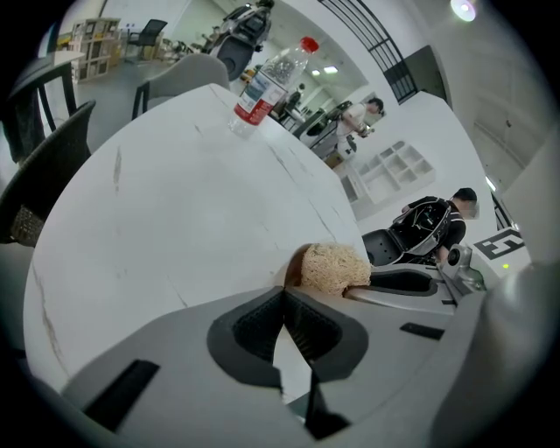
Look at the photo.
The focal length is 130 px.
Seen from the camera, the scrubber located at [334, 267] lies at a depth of 12 cm.
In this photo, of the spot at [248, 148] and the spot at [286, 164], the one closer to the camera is the spot at [248, 148].
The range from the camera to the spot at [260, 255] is 16 cm.
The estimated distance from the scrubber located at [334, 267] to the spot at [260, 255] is 9 cm.
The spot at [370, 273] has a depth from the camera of 12 cm.
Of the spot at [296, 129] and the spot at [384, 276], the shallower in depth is the spot at [384, 276].
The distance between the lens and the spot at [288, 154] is 36 cm.
